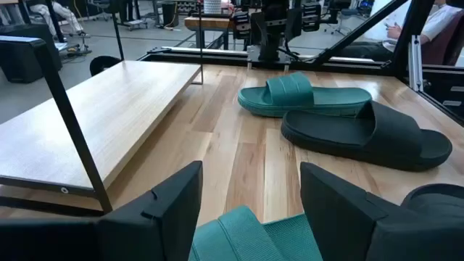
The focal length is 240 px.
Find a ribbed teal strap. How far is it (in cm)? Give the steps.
Location: (291, 88)
Opposite edges: (269, 89), (312, 88)
Apparent size = sqrt((312 - 269)^2 + (89 - 88)^2) = 43 px
True size ≈ 8.0 cm
Distance = focal length * true size / apparent size = 240 * 8.0 / 43 = 44.7 cm
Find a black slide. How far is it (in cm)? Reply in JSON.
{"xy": [379, 138], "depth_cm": 32.3}
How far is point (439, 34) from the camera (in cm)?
190.8
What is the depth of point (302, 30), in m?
0.52
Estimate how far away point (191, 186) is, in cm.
8.4
